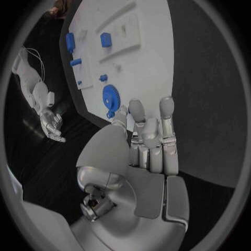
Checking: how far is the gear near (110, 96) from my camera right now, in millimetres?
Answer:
183 mm.
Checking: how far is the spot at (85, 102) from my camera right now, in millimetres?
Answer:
317 mm.
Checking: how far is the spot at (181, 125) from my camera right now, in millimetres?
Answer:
129 mm.
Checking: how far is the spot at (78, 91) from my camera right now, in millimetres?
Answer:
335 mm.
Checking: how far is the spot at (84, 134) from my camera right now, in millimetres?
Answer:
1011 mm.
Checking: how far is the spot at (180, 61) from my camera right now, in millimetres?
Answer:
80 mm.
